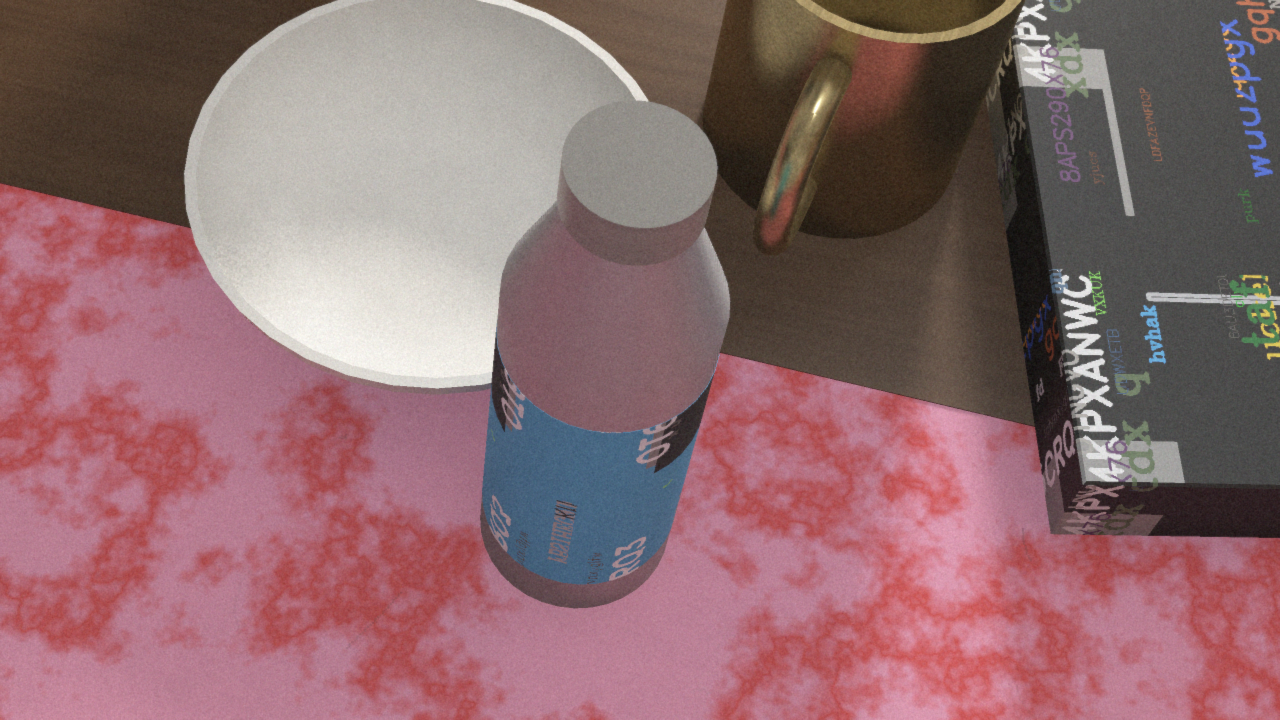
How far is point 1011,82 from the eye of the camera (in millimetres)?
578

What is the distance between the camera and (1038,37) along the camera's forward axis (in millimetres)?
579

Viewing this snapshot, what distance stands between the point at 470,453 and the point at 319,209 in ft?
0.276

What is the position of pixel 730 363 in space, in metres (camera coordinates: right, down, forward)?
(0.025, 0.001, 0.549)

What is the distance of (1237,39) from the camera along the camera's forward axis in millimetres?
587

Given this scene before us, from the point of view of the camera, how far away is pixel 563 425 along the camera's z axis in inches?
16.87

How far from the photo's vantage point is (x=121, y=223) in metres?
0.551

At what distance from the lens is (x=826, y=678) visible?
50.6 cm

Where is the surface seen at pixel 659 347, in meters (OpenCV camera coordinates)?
(0.004, -0.003, 0.408)

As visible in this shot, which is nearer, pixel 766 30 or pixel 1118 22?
pixel 766 30

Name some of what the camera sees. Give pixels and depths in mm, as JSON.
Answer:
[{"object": "bottle", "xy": [603, 359], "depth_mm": 408}]

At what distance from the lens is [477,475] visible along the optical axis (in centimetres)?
52.4

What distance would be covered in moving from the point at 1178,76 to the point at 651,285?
24.5 cm

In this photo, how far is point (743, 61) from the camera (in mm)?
538

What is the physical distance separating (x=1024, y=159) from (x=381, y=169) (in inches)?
7.09

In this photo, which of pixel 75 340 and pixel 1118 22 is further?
pixel 1118 22

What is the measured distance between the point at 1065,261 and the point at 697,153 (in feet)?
0.606
